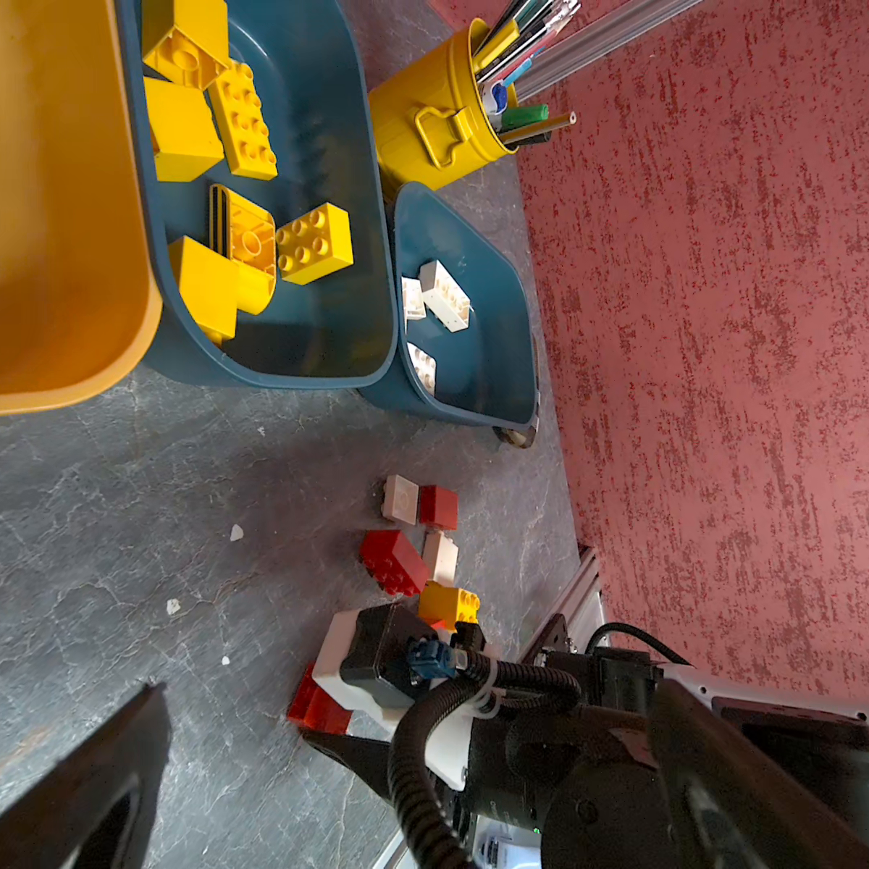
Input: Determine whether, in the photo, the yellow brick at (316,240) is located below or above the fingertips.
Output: above
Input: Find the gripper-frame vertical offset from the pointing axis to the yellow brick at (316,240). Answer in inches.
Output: up by 2.0
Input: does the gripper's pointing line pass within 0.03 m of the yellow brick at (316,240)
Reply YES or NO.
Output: NO
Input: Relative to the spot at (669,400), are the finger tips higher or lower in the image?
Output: lower
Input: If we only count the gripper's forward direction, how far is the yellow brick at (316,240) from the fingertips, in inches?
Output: 10.3
